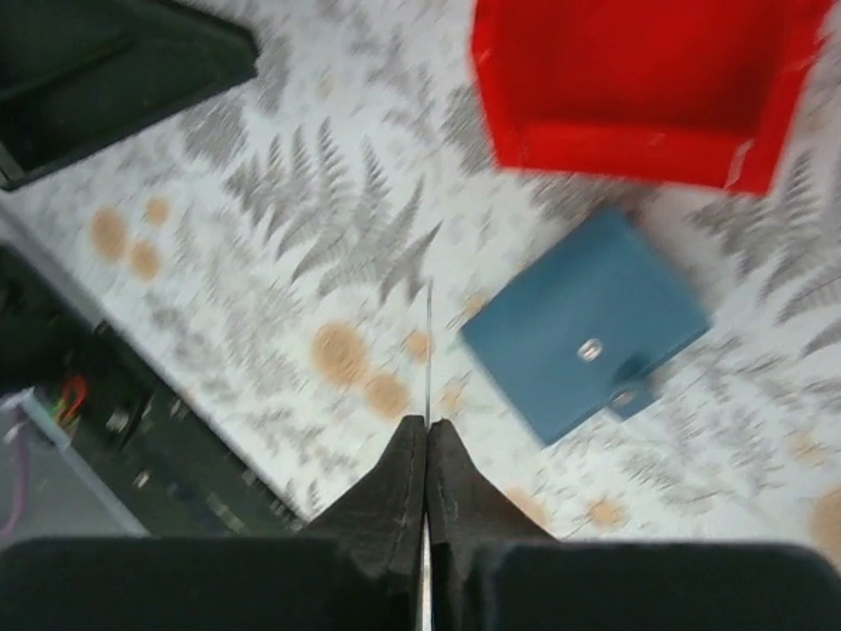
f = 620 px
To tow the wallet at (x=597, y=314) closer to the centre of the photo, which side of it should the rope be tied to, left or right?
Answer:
left
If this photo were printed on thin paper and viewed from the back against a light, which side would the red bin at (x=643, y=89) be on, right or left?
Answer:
left
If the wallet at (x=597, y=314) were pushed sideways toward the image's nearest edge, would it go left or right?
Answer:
right
